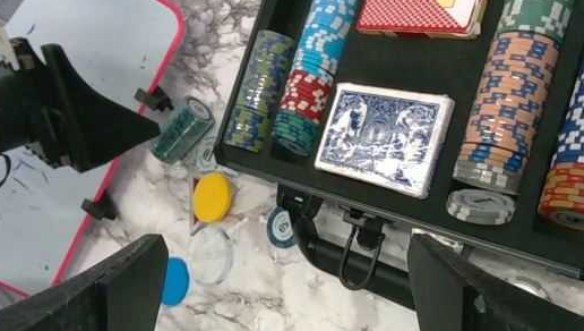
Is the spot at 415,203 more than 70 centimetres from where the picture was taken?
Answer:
No.
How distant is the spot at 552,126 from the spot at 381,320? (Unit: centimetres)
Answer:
18.4 centimetres.
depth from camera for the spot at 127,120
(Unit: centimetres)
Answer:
43.2 centimetres.
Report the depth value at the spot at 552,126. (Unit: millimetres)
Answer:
271 millimetres.
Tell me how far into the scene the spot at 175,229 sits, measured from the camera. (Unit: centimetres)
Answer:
53.6 centimetres.
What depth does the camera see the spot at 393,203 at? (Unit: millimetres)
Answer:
322 millimetres.
